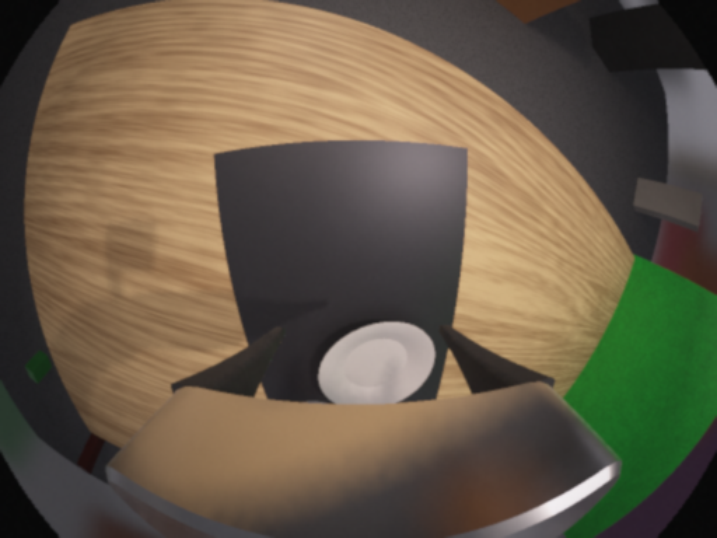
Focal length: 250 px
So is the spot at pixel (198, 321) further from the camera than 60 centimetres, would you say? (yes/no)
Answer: No
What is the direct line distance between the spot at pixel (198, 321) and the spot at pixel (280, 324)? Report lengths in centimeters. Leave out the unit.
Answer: 10.3
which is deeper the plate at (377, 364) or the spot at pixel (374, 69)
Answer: plate at (377, 364)
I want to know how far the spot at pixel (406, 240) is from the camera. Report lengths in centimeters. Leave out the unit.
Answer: 26.6
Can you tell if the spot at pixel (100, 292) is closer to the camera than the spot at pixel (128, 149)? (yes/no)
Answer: No
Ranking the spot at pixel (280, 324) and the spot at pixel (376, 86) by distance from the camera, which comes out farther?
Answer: spot at pixel (280, 324)
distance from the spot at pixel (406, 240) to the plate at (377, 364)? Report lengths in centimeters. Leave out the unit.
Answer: 16.8
